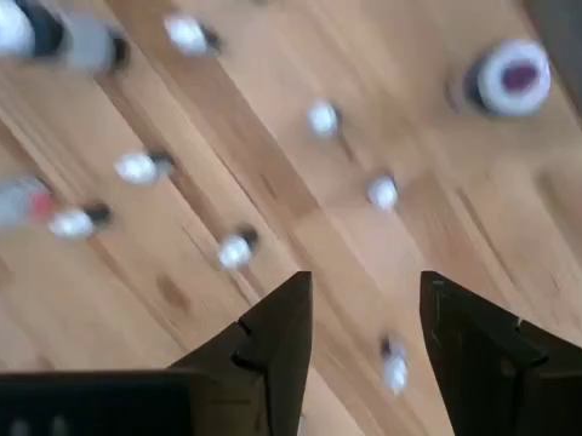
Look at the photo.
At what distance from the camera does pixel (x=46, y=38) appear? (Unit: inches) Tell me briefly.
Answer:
About 9.1 in.
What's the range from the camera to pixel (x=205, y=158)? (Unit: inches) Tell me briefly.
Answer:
Close to 12.0 in.
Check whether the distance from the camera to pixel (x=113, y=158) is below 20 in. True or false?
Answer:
true
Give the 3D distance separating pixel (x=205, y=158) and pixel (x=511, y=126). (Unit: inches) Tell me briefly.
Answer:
Somewhere around 8.6 in.
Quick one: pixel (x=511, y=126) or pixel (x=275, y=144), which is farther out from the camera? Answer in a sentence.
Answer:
Pixel (x=275, y=144) is deeper.
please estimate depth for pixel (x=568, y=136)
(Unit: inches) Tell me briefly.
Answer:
Maybe 9.4 in.
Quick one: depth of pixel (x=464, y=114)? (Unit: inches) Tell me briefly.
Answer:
9.9 in from the camera.
